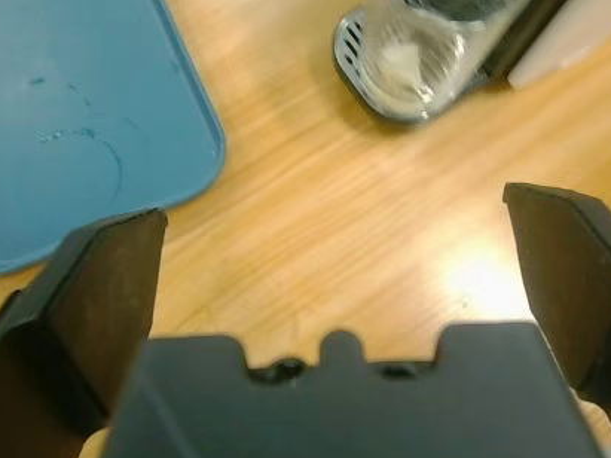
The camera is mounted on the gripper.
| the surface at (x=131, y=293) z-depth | 102 millimetres |
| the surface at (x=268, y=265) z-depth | 268 millimetres |
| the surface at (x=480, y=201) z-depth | 277 millimetres |
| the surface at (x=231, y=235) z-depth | 272 millimetres |
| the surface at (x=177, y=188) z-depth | 276 millimetres |
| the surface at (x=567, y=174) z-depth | 281 millimetres |
